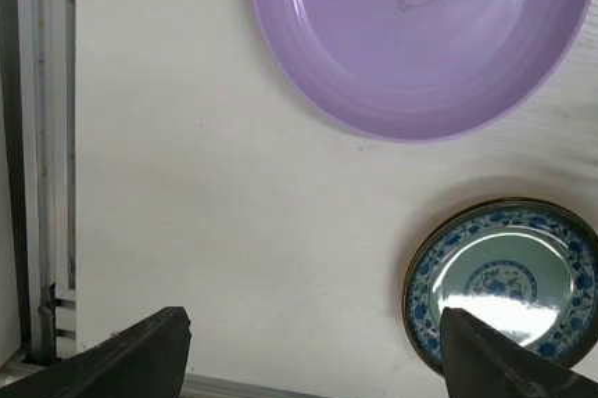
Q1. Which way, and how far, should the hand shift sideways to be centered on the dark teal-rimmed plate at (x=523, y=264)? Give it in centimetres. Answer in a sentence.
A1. The left/right gap between the gripper fingers and the dark teal-rimmed plate at (x=523, y=264) measures 14.6 centimetres to the right.

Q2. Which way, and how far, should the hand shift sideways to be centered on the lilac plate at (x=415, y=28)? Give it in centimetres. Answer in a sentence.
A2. The left/right gap between the gripper fingers and the lilac plate at (x=415, y=28) measures 6.0 centimetres to the right.

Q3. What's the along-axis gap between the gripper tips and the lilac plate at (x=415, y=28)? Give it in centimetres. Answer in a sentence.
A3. Along the tool axis, the lilac plate at (x=415, y=28) sits beyond the tool tip by 24.8 centimetres.

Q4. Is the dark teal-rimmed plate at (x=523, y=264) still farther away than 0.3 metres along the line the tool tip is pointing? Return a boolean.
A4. false

